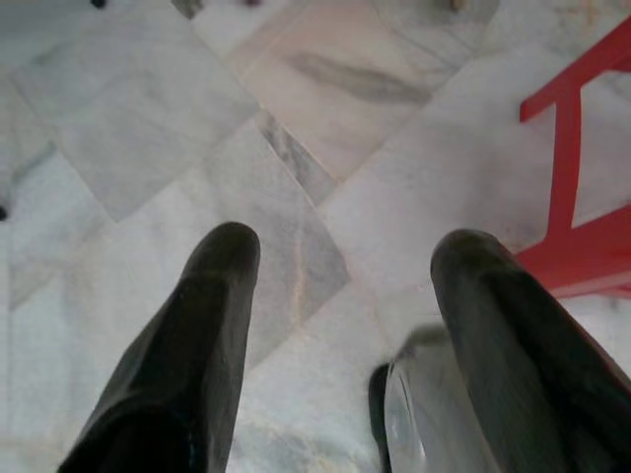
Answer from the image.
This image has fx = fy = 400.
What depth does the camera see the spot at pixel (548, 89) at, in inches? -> 24.0 inches or so.
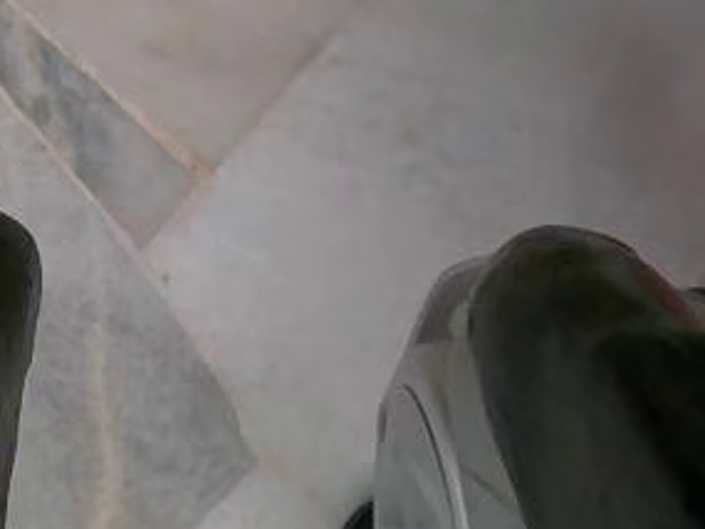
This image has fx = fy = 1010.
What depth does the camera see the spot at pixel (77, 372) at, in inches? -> 21.9 inches or so.
